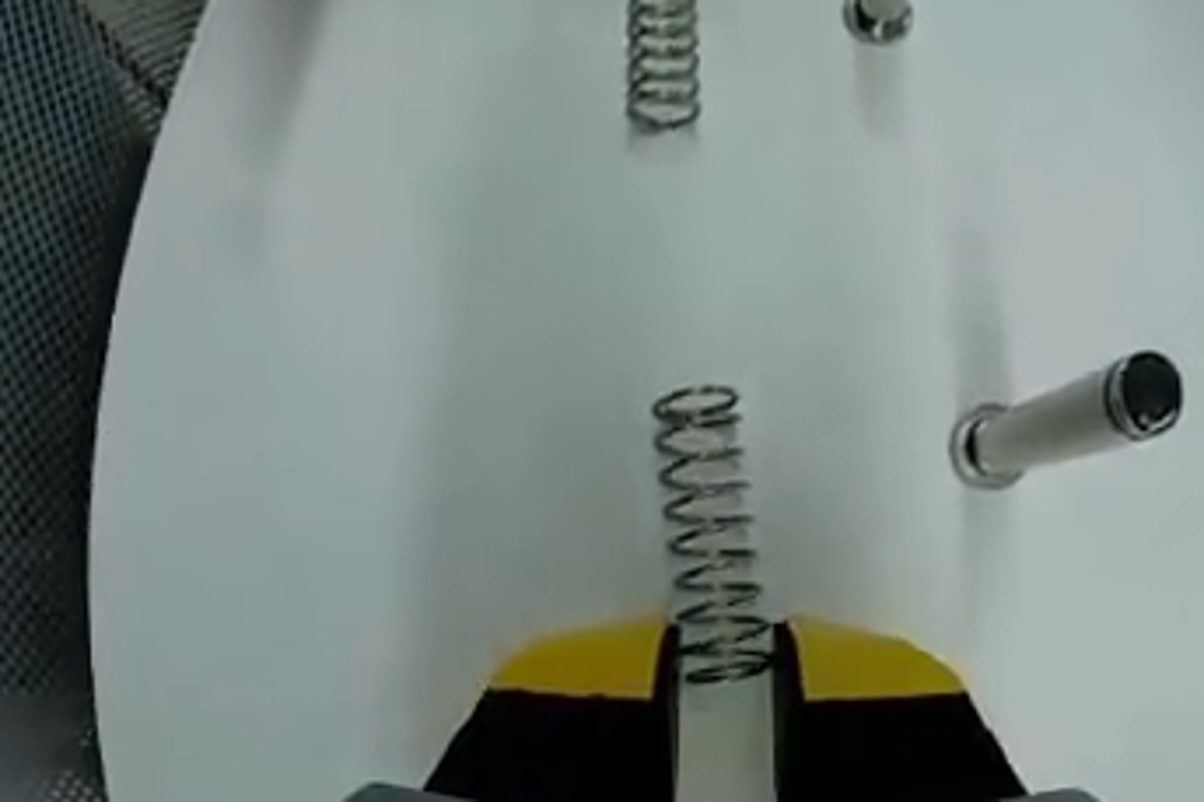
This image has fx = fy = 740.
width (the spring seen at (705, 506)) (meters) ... 0.015
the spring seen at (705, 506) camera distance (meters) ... 0.133
